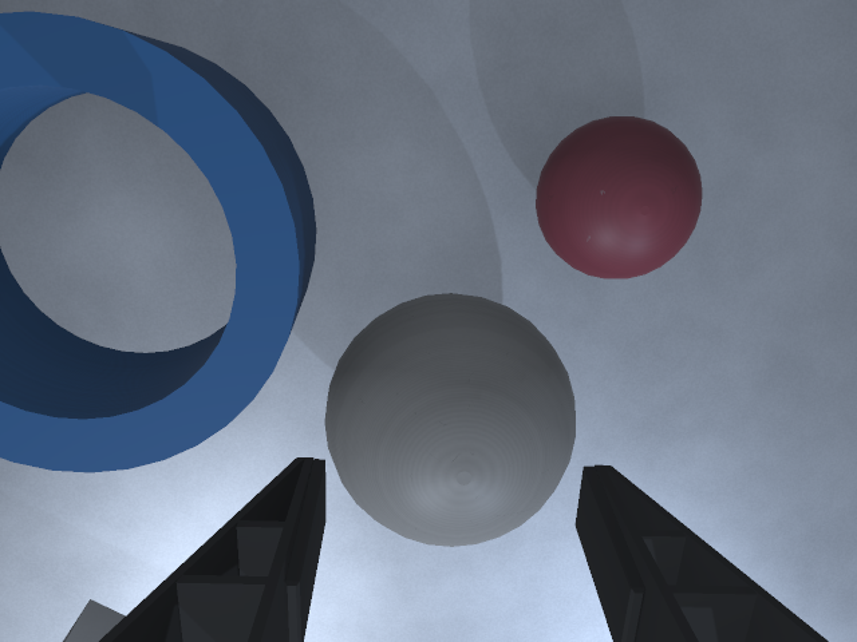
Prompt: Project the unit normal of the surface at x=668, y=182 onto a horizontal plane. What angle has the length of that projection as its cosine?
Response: ~66°.

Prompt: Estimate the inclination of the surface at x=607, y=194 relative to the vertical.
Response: ~65°.

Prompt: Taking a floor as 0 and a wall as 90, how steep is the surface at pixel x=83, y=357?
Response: ~90°.

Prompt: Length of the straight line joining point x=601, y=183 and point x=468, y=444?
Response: ~7.0 centimetres.

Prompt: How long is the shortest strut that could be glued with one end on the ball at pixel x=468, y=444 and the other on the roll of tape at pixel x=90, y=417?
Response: ~1.5 centimetres.

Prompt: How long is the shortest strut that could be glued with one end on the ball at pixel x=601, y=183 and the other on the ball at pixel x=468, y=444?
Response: ~1.9 centimetres.

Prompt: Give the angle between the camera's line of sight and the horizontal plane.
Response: ~73°.

